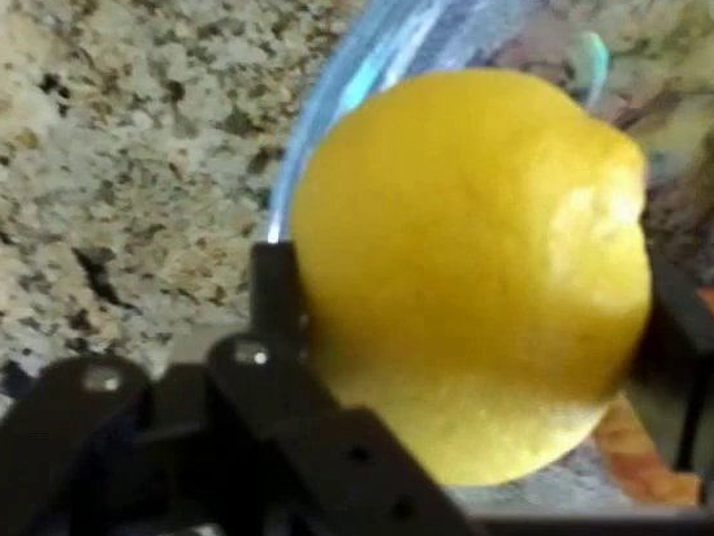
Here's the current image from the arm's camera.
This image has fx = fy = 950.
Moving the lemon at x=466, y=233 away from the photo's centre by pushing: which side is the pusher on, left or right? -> left
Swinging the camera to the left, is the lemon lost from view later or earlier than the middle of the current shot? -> earlier
